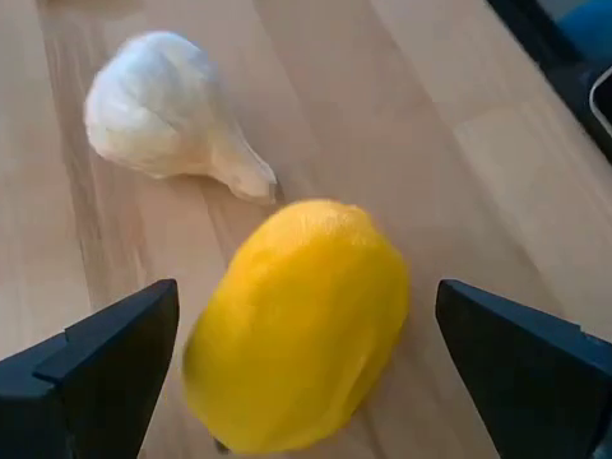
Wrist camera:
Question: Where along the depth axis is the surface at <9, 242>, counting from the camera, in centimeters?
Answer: 13.9

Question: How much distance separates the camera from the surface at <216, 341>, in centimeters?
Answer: 8.8

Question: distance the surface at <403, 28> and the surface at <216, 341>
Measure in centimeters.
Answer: 15.2

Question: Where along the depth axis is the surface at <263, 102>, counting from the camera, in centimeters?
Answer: 16.2

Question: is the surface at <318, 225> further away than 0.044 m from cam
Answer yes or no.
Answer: yes

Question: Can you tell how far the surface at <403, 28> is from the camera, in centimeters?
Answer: 17.6

